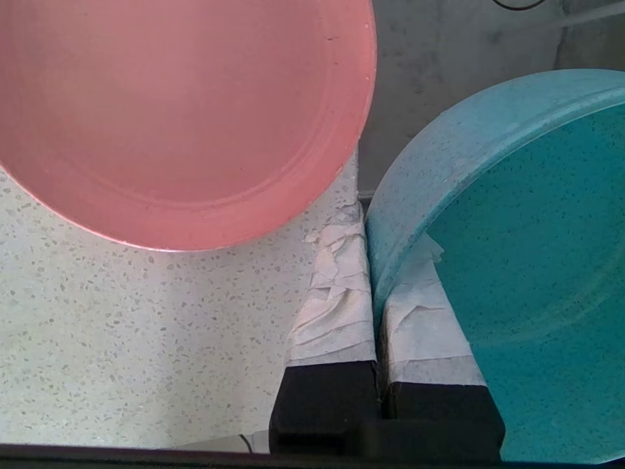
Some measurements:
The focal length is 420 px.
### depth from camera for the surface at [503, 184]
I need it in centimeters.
15.7 centimeters

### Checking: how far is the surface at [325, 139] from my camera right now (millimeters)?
245 millimeters

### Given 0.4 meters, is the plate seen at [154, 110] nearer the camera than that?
Yes

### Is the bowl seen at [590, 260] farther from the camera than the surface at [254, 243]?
No

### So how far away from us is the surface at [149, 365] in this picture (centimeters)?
29.5 centimeters

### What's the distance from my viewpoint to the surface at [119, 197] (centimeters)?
24.1 centimeters

